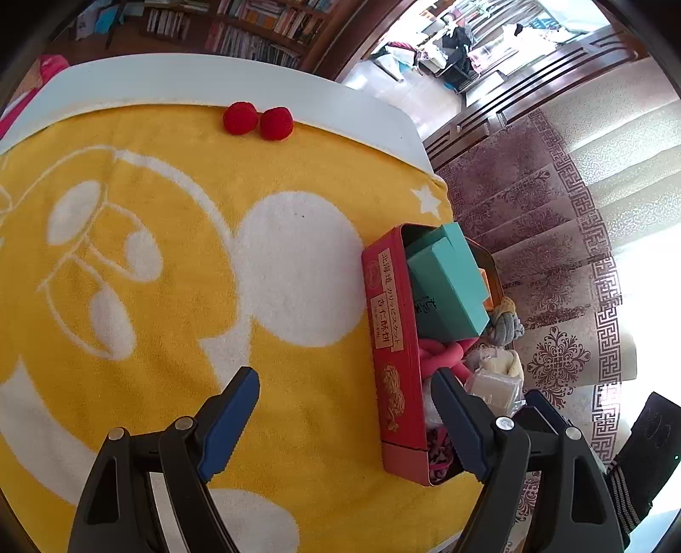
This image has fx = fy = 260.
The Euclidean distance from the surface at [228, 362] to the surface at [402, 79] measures 3217 mm.
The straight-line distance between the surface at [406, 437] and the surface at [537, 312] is 368 mm.
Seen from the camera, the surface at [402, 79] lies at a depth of 2089 mm.
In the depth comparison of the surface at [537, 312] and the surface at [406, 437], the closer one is the surface at [406, 437].
